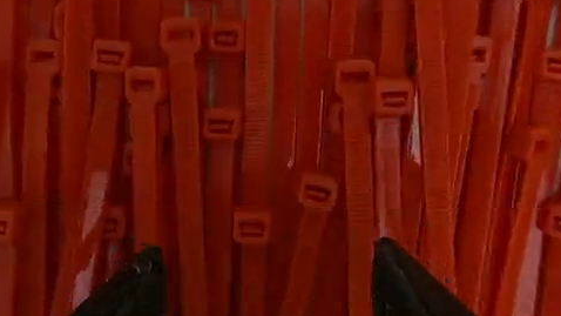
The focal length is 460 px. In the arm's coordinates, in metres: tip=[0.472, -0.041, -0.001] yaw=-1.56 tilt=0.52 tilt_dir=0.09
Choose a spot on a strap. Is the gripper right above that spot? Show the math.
Strap: at (317, 195)
Spot straight below the gripper: (273, 248)
Offset right in the image ≈ 0.011 m
Offset up in the image ≈ 0.013 m
Image right, in the arm's axes = (cos(yaw), sin(yaw)) = (cos(-1.56), sin(-1.56)) = (0.011, -1.000)
Image up, in the arm's axes = (-sin(yaw), cos(yaw)) = (1.000, 0.011)
Move = offset right × image right + offset up × image up = 0.011 × (0.011, -1.000) + 0.013 × (1.000, 0.011) = (0.013, -0.011) m
New position = tip + move = (0.472, -0.041) + (0.013, -0.011) = (0.485, -0.052) m
Length of the move = √(0.013² + (-0.011)²) = 0.017 m
Lined up (within 0.02 m)? 0.017 < 0.02, so yes
